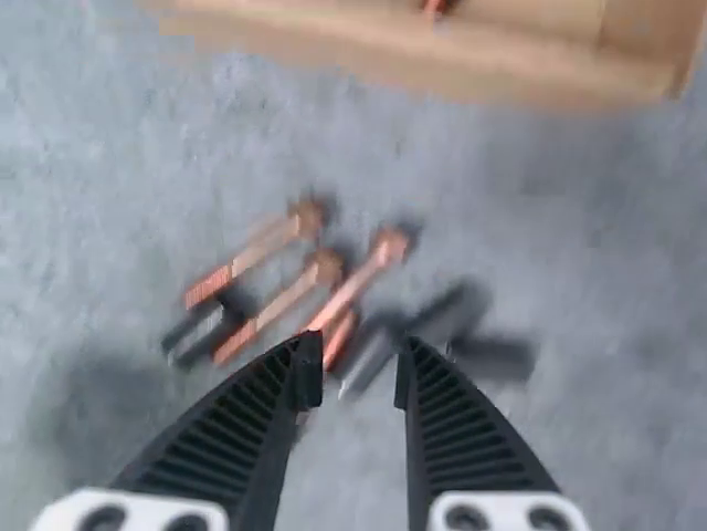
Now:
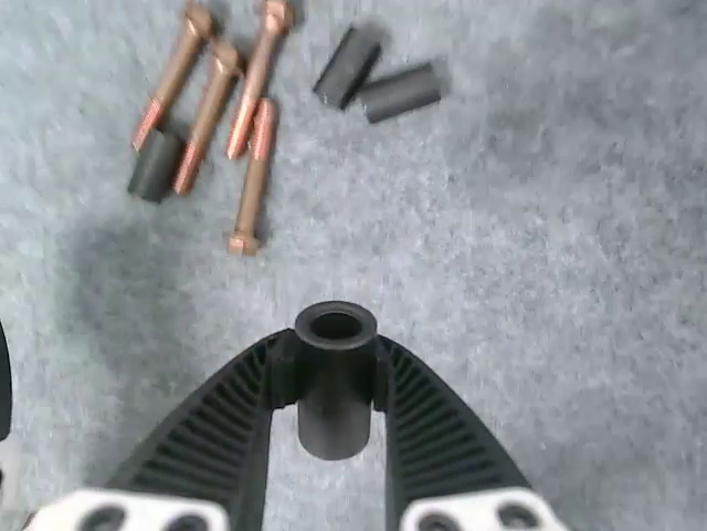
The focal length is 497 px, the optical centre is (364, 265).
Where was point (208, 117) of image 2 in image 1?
[279, 311]
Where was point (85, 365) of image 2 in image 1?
[41, 485]
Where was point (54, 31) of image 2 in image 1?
[130, 138]
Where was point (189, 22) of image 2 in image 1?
[296, 216]
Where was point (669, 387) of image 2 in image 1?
out of view
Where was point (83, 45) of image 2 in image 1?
[160, 169]
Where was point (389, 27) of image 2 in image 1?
[492, 292]
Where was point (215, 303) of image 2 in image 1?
hidden
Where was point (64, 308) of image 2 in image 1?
[36, 421]
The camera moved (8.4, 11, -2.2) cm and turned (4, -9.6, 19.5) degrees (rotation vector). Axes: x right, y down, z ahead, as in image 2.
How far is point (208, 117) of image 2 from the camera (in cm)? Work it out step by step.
In image 1: (279, 311)
Lens distortion: small
Corrected for the turn = (279, 311) rotated by (-4, 9.6, -19.5) degrees = (387, 357)
Shift in y = 357 − 117 = 240 px
Pixels from centre = 357 − 265 = 92 px
Depth = (focal length × move down − pixels from centre × move ahead) / shift = (497 × 11 − 92 × (-2.2)) / 240 = (5467 − (-202.4)) / 240 = 5669.4 / 240 = 23.6 cm
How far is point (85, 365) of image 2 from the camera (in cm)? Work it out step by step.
In image 1: (41, 485)
Lens distortion: small
Corrected for the turn = (41, 485) rotated by (-4, 9.6, -19.5) degrees = (228, 588)
Shift in y = 588 − 365 = 223 px
Pixels from centre = 588 − 265 = 323 px
Depth = (focal length × move down − pixels from centre × move ahead) / shift = (497 × 11 − 323 × (-2.2)) / 223 = (5467 − (-710.6)) / 223 = 6177.6 / 223 = 27.7 cm
